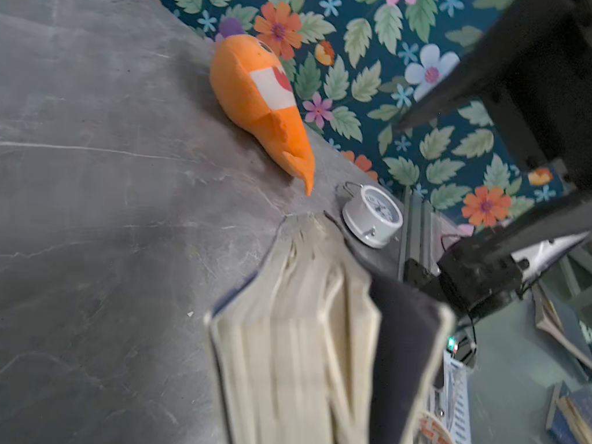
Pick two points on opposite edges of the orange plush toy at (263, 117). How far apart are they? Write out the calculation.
Real size ≈ 8.1 cm
Edges: (242, 128), (295, 102)
Apparent size = √((295 − 242)² + (128 − 102)²) = 59 px
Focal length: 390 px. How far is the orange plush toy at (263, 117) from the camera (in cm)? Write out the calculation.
Depth = focal length × real size ÷ apparent size = 390 × 8.1 ÷ 59 = 53.5 cm
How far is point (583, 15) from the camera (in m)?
0.169
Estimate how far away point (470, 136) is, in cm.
70.5
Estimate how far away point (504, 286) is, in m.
0.439
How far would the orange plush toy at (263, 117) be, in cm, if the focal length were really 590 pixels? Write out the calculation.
Depth = focal length × real size ÷ apparent size = 590 × 8.1 ÷ 59 = 81.0 cm
